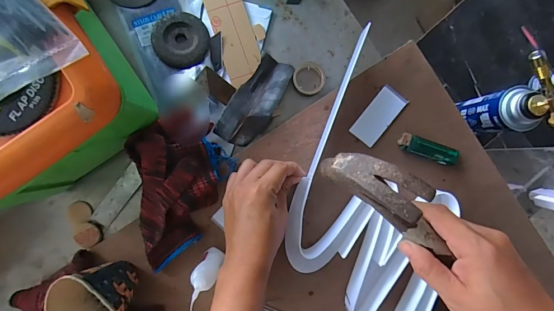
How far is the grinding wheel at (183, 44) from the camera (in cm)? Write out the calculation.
Edges: (150, 40), (210, 40)
Physical size ≈ 8.2 cm
Size in pixels = 210 − 150 = 60 px
Focal length ≈ 320 px
Depth = focal length × physical size ÷ size in pixels = 320 × 8.2 ÷ 60 = 43.7 cm
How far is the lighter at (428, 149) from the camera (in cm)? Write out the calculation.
Edges: (399, 139), (458, 160)
Physical size ≈ 8.5 cm
Size in pixels = √((458 − 399)² + (160 − 139)²) = 63 px
Depth = focal length × physical size ÷ size in pixels = 320 × 8.5 ÷ 63 = 43.2 cm
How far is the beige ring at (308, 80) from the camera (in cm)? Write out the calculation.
Edges: (309, 61), (309, 96)
Physical size ≈ 4.8 cm
Size in pixels = 96 − 61 = 35 px
Depth = focal length × physical size ÷ size in pixels = 320 × 4.8 ÷ 35 = 43.9 cm
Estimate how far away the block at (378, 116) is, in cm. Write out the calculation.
Edges: (397, 92), (359, 140)
Physical size ≈ 8.4 cm
Size in pixels = √((397 − 359)² + (140 − 92)²) = 61 px
Depth = focal length × physical size ÷ size in pixels = 320 × 8.4 ÷ 61 = 44.1 cm
